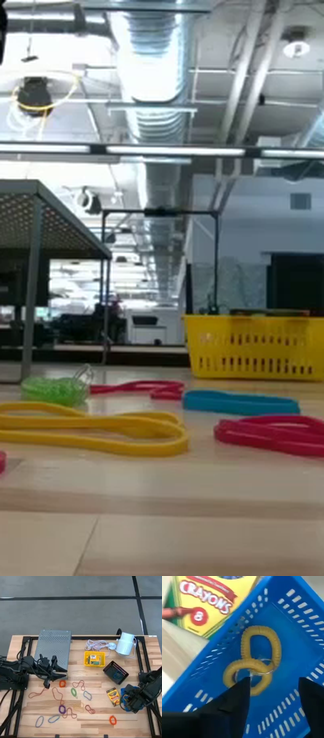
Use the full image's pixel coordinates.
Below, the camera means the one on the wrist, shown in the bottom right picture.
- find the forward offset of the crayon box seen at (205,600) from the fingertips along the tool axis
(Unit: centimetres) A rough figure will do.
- ~6 centimeters
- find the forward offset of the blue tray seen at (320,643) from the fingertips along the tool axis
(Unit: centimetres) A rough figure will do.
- ~6 centimeters
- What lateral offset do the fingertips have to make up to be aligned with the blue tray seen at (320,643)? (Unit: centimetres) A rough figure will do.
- right 5 centimeters
